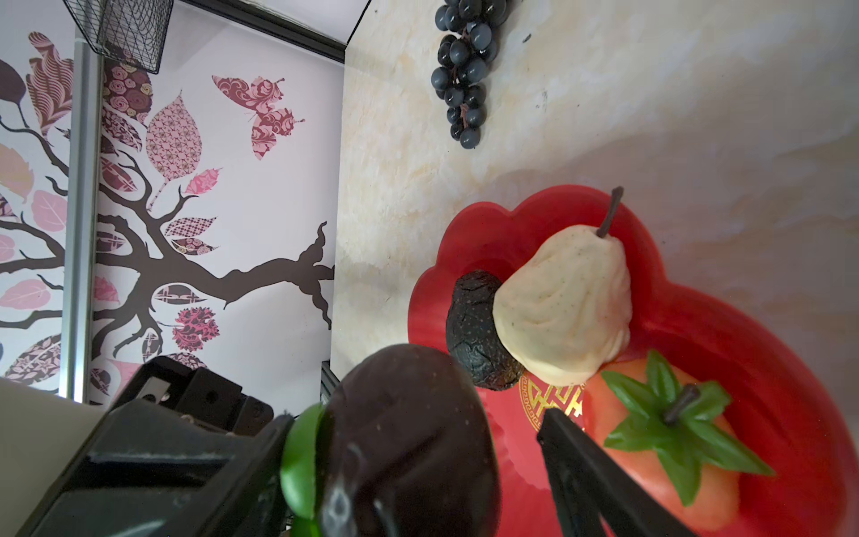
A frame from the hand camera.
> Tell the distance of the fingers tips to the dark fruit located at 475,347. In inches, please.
4.6 inches
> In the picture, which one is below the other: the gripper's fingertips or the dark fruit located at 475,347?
the gripper's fingertips
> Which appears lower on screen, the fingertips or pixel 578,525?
pixel 578,525
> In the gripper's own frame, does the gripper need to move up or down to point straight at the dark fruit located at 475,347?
down
